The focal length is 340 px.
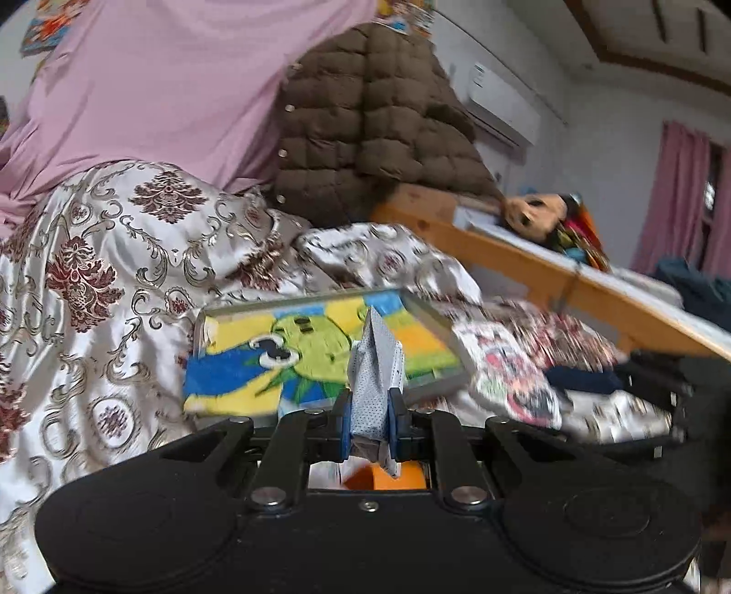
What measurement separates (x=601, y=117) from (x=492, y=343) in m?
3.048

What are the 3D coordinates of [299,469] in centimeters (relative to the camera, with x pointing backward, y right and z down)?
(-6.8, -1.6, 3.4)

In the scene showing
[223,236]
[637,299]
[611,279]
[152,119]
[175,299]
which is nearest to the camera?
[637,299]

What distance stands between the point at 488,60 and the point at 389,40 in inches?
52.17

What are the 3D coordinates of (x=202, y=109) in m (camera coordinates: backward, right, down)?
(-0.876, -0.554, -0.679)

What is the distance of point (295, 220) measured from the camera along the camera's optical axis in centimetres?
83.7

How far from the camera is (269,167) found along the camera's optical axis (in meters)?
1.109

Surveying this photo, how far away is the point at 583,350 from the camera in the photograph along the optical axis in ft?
1.363

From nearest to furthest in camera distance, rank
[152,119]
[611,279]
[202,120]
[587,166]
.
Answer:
1. [611,279]
2. [152,119]
3. [202,120]
4. [587,166]

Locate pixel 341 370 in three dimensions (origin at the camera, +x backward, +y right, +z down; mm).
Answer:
(-445, -38, 72)

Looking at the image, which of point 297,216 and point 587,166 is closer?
point 297,216

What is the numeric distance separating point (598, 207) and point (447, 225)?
246.6 cm

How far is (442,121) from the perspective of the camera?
0.906 metres

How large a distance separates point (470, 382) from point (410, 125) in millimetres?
650

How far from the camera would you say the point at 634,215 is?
2070mm

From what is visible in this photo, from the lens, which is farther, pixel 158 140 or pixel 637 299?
pixel 158 140

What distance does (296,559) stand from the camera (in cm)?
4.4

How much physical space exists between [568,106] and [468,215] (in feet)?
9.132

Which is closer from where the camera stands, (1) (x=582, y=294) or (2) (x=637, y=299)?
(2) (x=637, y=299)

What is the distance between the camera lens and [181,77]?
784 mm

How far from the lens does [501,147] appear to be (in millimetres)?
1900

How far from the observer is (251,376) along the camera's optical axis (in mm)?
410

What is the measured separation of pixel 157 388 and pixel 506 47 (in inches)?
98.65
